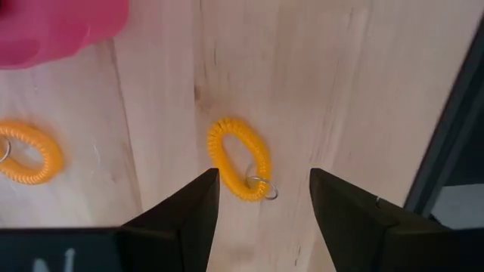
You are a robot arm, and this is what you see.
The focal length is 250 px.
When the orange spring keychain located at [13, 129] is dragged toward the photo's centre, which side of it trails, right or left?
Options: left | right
left
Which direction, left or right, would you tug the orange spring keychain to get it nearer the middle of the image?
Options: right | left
right
